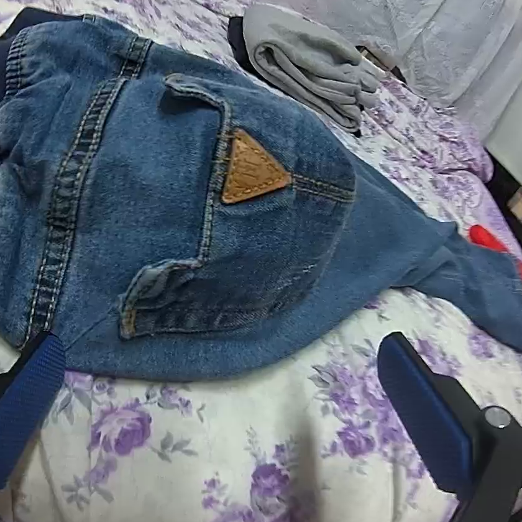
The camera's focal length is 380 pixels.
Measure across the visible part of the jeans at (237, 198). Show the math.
Real size ~ 10.7 cm
Opposite edges: (159, 380), (282, 97)
Apparent size = sqrt((282 - 159)**2 + (380 - 97)**2) = 309 px
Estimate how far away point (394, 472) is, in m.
0.14
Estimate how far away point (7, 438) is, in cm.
6.9
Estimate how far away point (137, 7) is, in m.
0.42
